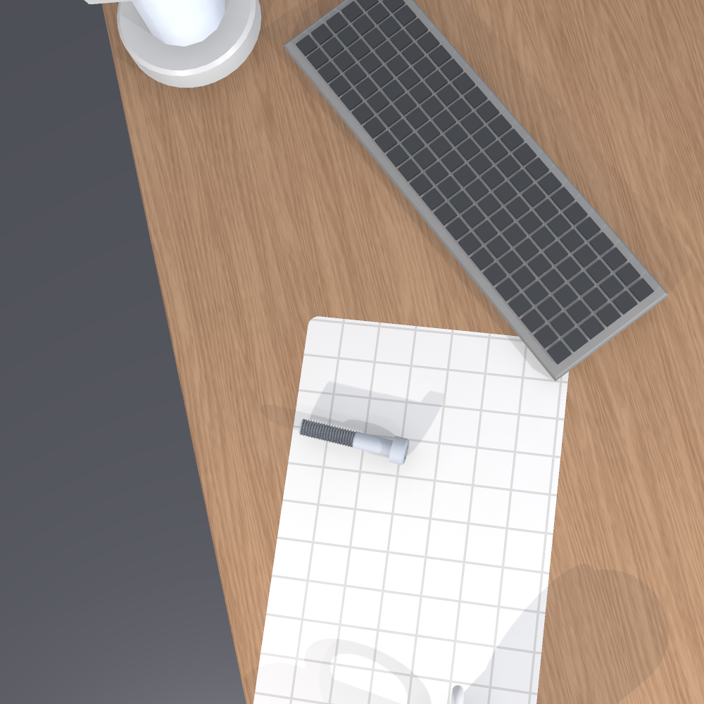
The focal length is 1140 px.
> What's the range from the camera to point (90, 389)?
184 cm.
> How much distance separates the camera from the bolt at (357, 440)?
105 cm.
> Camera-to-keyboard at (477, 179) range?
109 cm.
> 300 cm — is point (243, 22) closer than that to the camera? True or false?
True.
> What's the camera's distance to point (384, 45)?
113 cm.
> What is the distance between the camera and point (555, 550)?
102 cm.
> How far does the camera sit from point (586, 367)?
105 cm.
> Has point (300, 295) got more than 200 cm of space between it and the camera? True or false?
False.
